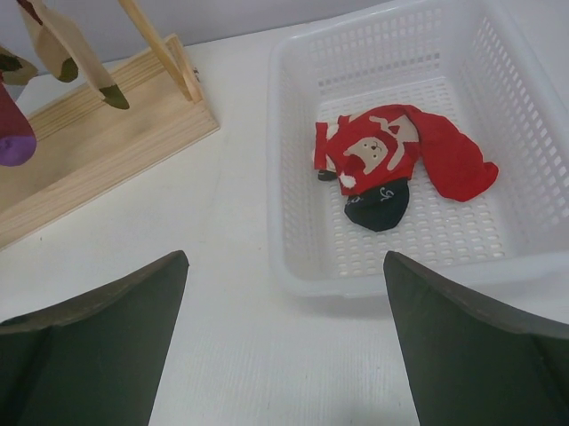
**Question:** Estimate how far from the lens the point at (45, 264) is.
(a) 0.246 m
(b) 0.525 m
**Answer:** b

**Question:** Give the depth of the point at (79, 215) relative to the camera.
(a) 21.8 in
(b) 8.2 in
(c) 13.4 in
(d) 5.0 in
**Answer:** a

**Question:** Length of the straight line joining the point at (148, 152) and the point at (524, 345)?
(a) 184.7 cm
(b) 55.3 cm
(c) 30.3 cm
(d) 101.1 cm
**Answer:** b

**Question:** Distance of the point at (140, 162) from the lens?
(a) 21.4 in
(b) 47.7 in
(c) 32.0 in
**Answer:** a

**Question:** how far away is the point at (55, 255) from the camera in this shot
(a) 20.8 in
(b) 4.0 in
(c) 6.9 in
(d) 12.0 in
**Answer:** a

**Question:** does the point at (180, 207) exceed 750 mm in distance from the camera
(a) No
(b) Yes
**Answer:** a

